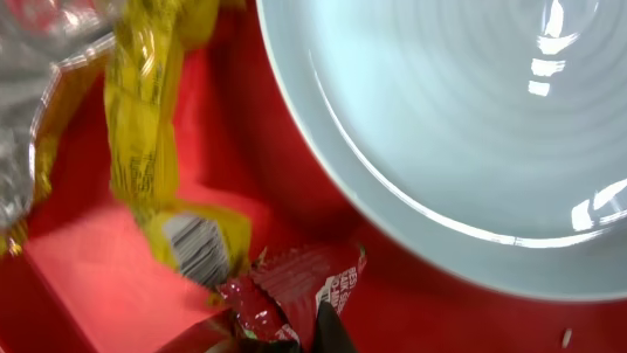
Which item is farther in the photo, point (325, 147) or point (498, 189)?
point (498, 189)

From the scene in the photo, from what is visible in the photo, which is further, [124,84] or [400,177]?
[400,177]

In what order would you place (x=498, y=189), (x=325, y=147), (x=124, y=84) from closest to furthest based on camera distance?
(x=124, y=84), (x=325, y=147), (x=498, y=189)

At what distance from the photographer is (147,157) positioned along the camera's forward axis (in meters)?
0.086

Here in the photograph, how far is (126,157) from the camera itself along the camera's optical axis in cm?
8.1

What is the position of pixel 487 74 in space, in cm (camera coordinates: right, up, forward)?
(5.6, 3.3, 12.2)

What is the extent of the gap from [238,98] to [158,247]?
5.9 centimetres

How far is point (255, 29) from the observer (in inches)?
4.81

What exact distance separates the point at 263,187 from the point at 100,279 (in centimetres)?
6.3

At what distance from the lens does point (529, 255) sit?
0.117 metres

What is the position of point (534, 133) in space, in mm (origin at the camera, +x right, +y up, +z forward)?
(72, 14, 124)

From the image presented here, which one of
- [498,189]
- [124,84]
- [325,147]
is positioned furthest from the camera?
[498,189]

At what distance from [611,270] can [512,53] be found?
0.073 metres

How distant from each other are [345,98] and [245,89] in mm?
33

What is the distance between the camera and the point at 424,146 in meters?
0.121

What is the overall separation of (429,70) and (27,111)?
0.109 metres

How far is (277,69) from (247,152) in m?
0.036

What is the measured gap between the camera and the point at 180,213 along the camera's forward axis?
8.4cm

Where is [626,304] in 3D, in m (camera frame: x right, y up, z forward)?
(0.111, -0.045, 0.132)

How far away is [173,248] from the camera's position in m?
0.081

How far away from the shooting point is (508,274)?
0.358ft

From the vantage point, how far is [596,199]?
0.410ft

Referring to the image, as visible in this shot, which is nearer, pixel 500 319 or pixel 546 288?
pixel 546 288
